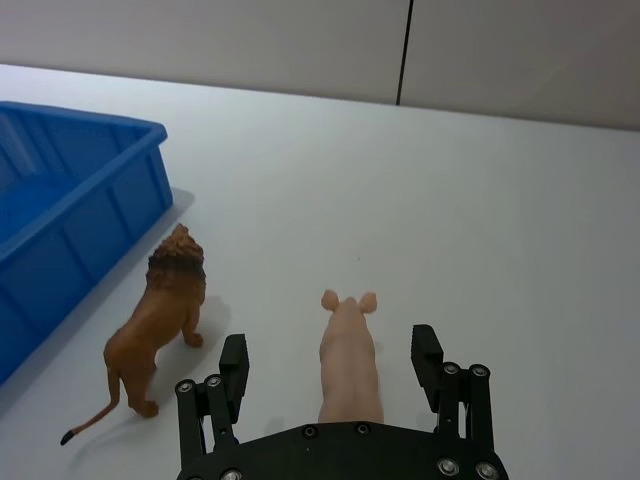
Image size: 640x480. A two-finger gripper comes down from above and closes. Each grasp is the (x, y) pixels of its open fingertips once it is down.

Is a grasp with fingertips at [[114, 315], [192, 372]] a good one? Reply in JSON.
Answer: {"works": true}

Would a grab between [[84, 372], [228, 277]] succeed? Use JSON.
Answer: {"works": true}

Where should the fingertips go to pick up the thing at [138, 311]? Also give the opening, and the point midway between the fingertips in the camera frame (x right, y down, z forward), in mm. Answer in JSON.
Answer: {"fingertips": [[138, 285], [204, 317]], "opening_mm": 51, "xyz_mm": [-86, 35, 228]}

